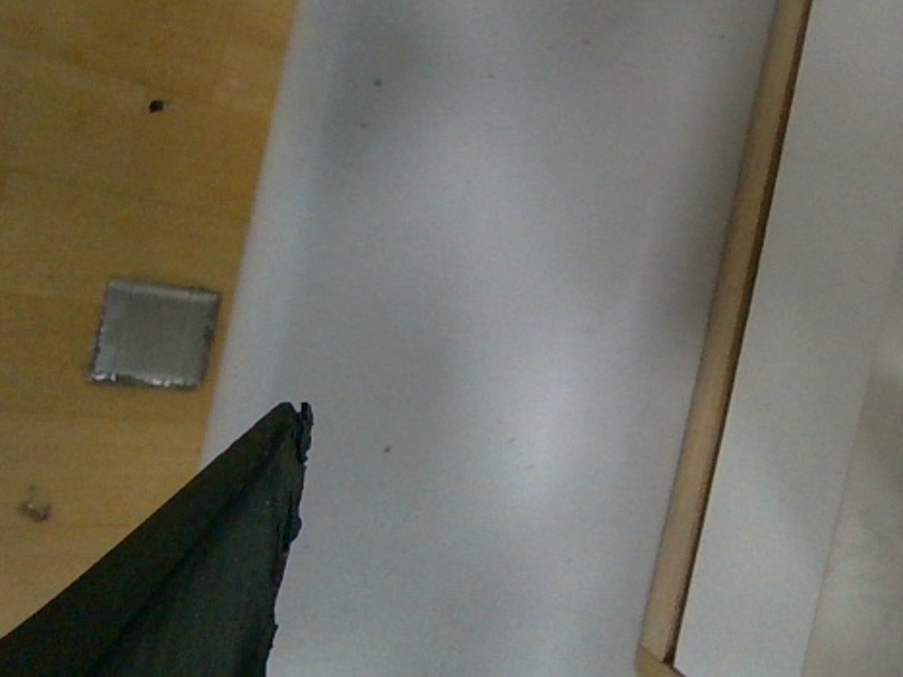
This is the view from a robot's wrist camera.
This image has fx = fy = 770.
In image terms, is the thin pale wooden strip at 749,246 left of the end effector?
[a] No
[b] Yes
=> a
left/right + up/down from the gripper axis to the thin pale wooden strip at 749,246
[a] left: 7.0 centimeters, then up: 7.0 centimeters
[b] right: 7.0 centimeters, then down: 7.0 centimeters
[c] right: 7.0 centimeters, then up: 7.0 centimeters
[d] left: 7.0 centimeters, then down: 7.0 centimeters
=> b
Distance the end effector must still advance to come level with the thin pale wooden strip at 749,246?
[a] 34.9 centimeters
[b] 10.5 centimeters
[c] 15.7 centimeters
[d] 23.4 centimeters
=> c
